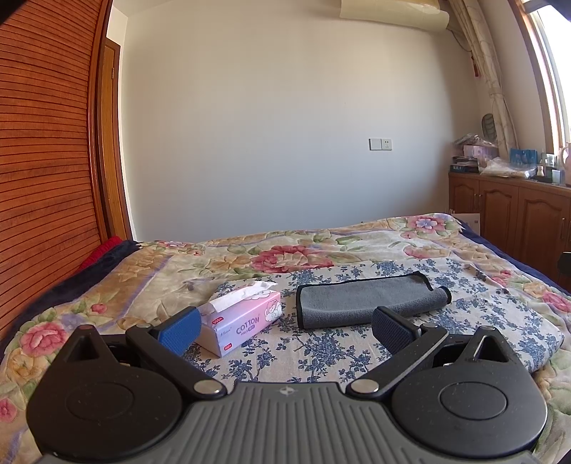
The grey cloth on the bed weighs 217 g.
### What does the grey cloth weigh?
217 g

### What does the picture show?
A two-jawed gripper faces a bed with floral covers, where a pink tissue pack and a partly rolled grey cloth lie, with wooden cabinets and a window to the right.

### Is distance camera to the floral bedspread located at [286, 250] smaller than 1300 mm?
Yes.

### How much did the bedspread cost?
Can't tell from the photo.

### how far is it the grey towel located at [364, 298] to the floral bedspread located at [286, 250]
482 mm.

### For the log: distance between the pink tissue box located at [239, 323] and pixel [184, 36]?
2128 mm.

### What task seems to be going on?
Possibly handling or folding the grey cloth.

